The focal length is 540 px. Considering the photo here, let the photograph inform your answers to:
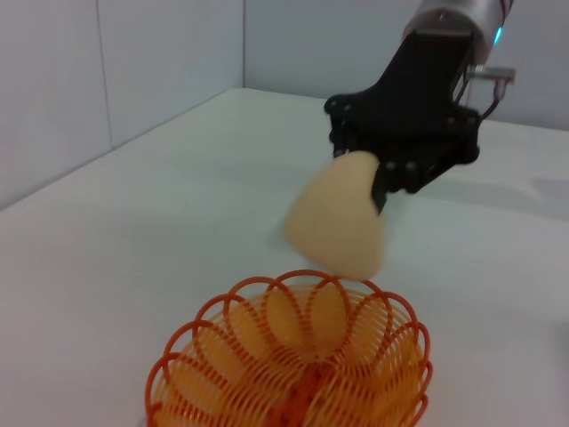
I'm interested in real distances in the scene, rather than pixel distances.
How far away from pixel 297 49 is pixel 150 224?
519mm

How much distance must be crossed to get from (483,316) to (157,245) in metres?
0.274

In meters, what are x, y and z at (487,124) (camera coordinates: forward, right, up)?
(0.856, 0.328, 0.144)

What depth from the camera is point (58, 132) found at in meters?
0.568

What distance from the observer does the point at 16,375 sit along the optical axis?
0.336 meters

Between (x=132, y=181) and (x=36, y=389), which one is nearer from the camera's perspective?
(x=36, y=389)

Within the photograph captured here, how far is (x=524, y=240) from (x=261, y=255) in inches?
10.10

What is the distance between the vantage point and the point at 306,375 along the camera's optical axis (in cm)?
33.1

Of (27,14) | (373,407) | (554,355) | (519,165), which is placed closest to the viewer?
(373,407)

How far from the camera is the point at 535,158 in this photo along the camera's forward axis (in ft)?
2.390

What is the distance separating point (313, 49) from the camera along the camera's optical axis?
905 millimetres

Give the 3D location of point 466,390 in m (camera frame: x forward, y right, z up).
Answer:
(0.346, 0.119, -0.111)

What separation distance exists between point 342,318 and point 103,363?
15.8cm

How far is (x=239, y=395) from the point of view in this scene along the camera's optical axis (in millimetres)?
314

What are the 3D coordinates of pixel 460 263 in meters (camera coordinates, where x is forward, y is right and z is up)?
(0.481, 0.160, -0.042)

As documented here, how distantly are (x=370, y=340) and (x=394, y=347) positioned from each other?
0.017m

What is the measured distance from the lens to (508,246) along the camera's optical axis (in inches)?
20.21

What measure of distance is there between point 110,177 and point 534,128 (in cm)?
63.7

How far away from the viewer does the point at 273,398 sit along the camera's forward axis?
1.035ft

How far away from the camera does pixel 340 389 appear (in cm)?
32.2

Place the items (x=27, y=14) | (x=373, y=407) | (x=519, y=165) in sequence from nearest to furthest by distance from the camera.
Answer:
1. (x=373, y=407)
2. (x=27, y=14)
3. (x=519, y=165)

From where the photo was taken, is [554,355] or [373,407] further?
[554,355]
